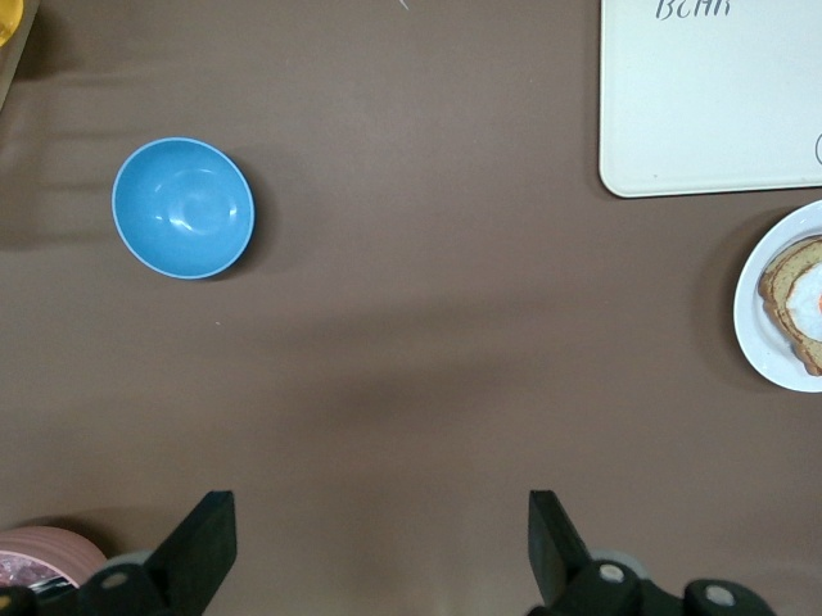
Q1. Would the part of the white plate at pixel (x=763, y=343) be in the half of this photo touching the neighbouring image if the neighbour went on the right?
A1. Yes

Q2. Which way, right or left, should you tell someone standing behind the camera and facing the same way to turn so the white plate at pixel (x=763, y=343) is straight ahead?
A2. Right

